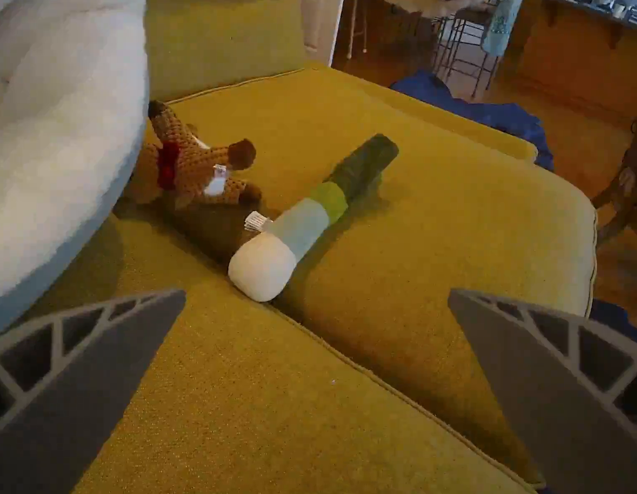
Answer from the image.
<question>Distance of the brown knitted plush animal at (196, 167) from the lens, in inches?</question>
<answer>Around 15.9 inches.</answer>
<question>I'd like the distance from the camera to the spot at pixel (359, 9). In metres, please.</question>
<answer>Maybe 3.117 metres.</answer>
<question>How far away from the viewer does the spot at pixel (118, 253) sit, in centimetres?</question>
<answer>That's 36.7 centimetres.</answer>
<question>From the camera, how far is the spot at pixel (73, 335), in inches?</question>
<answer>3.2 inches, roughly.</answer>
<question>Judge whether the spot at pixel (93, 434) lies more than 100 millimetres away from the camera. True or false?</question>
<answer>False</answer>
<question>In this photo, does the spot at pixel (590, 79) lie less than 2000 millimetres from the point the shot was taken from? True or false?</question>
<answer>False</answer>
